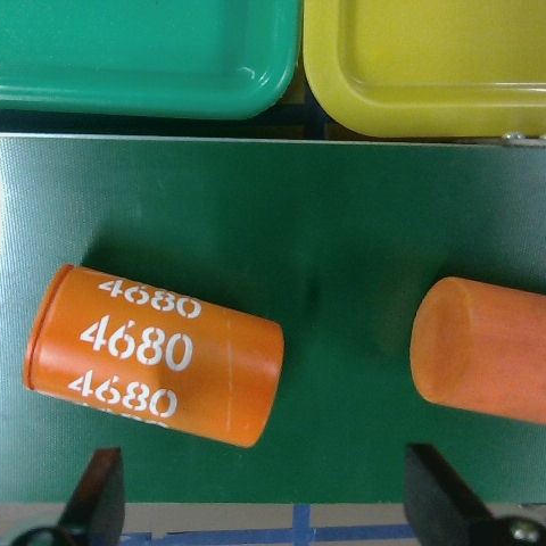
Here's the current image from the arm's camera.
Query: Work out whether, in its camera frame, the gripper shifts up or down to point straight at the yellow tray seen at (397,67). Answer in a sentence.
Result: Shift up.
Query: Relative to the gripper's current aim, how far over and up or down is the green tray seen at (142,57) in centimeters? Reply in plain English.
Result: 4.9 centimeters to the left and 14.7 centimeters up, then it's aligned.
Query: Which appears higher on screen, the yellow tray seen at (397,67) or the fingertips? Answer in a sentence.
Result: In the 2D image, the yellow tray seen at (397,67) appears higher than the fingertips.
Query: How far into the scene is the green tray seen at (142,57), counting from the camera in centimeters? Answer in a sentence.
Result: Its depth is about 24.4 centimeters.
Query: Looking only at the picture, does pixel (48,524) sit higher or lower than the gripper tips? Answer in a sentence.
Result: Pixel (48,524) is lower in the picture.
